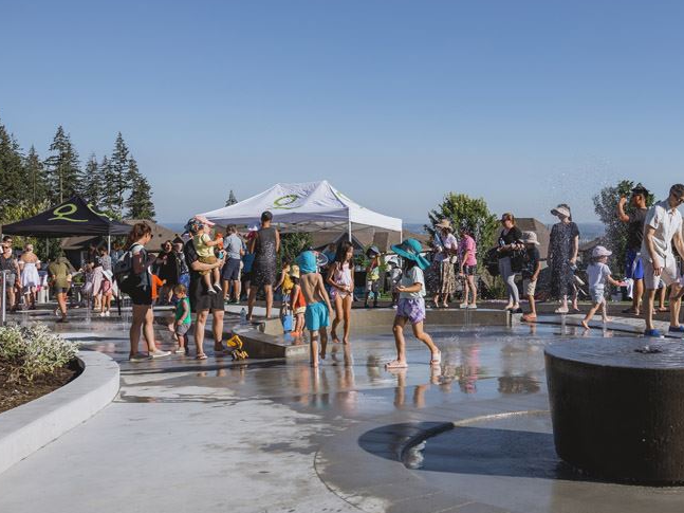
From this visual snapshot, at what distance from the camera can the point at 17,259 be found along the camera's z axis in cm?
2279

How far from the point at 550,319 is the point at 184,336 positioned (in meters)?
7.48

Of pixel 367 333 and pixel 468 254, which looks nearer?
pixel 367 333

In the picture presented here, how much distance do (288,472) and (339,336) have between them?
8735mm

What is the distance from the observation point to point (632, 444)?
15.3ft

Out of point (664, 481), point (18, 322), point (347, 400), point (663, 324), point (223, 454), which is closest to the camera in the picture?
point (664, 481)

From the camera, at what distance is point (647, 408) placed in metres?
4.56

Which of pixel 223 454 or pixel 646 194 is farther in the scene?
pixel 646 194

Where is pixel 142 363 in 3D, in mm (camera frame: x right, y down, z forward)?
(-2619, 1410, 10936)

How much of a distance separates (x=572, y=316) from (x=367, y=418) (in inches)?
401

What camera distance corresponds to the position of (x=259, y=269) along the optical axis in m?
15.3

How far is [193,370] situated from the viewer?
10.2 metres

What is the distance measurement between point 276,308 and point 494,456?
1376 cm

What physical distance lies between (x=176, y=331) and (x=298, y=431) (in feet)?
19.7

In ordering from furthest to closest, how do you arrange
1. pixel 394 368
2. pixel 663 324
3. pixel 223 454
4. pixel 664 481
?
1. pixel 663 324
2. pixel 394 368
3. pixel 223 454
4. pixel 664 481

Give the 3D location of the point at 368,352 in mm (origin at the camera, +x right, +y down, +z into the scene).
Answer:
(415, 1418, 11609)

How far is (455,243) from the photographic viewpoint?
60.0 ft

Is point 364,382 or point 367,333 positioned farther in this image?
point 367,333

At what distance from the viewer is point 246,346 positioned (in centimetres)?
1179

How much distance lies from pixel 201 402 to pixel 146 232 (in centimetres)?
387

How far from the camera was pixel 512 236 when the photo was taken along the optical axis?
50.0 ft

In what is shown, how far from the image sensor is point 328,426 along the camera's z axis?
21.5 feet

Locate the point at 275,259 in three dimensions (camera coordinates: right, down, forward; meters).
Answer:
(-1.26, 0.05, 15.43)
